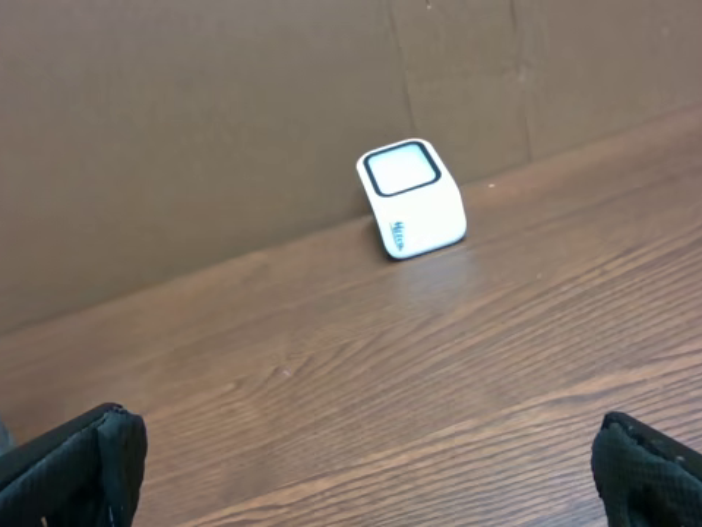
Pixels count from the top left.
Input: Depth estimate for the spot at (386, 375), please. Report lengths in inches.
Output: Approximately 14.3 in.
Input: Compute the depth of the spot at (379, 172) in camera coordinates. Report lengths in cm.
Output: Approximately 52.5 cm.
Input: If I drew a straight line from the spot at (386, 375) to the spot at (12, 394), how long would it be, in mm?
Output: Approximately 406 mm.
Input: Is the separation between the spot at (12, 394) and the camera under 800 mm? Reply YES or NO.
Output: YES.
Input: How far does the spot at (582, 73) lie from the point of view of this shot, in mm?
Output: Approximately 597 mm.
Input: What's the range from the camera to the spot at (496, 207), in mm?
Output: Approximately 549 mm.
